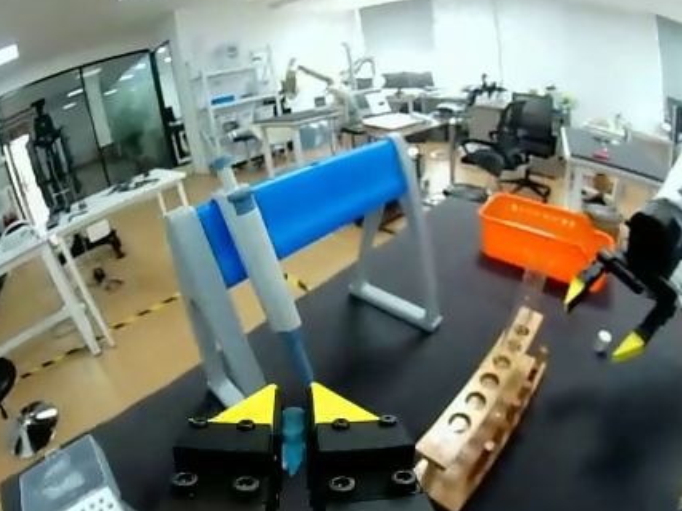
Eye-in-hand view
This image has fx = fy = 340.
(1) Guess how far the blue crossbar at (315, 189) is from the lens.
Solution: I'd estimate 1.0 feet.
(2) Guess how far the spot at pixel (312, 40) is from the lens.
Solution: I'd estimate 16.3 feet.
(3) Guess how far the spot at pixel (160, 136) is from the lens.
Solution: I'd estimate 16.4 feet.
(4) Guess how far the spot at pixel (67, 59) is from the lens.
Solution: I'd estimate 10.7 feet.
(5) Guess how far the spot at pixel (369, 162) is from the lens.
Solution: I'd estimate 1.2 feet.
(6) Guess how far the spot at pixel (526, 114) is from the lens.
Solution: I'd estimate 9.2 feet.
